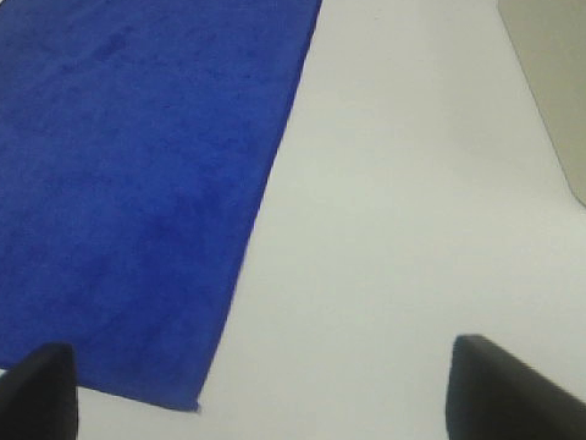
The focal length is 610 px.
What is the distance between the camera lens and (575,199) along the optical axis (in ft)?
1.514

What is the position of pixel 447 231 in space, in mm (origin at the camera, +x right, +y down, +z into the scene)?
(110, 8, 443)

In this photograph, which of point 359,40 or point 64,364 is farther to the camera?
point 359,40

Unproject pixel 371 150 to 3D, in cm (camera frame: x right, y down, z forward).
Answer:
(6.2, -5.5, 49.0)

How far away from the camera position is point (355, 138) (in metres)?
0.498

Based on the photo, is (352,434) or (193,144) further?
(193,144)

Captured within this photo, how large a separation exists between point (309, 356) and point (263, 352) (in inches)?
1.14

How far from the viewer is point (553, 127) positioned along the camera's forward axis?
48.4cm

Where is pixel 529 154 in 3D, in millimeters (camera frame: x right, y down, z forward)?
(183, -51, 491)

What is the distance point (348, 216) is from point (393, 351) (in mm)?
107

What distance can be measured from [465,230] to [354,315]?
0.109m

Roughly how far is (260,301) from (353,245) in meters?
0.080

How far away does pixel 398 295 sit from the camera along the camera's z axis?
16.16 inches

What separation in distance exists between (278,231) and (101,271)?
12.6cm

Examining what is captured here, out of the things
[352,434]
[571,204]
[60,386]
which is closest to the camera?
[60,386]

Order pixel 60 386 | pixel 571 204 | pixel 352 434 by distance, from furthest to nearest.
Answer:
1. pixel 571 204
2. pixel 352 434
3. pixel 60 386

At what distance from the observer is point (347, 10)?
60.5 centimetres

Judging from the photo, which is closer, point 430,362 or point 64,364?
point 64,364

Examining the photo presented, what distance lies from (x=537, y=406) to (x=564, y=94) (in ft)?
1.364

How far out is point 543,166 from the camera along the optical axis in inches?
19.02

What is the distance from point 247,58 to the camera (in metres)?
0.552

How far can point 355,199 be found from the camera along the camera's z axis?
459 millimetres

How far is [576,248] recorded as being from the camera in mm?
437
